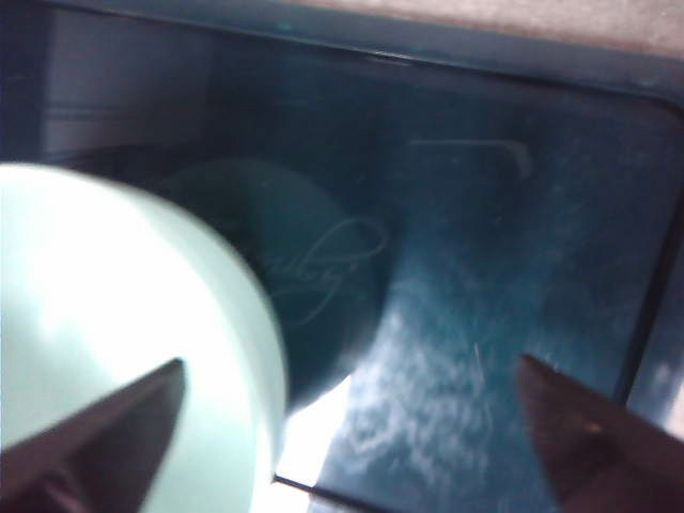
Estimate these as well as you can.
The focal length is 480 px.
In camera coordinates, the spot at (5, 484) has a depth of 7.0 cm.
Judging by eye, the bowl at (129, 322) is 16.1 cm from the camera.
Measured from the camera, the spot at (433, 129) is 14.0 cm away.
Depth comparison of the spot at (95, 493) and the spot at (419, 136): the farther is the spot at (419, 136).
The spot at (95, 493) and the bowl at (129, 322) are 8.1 cm apart.
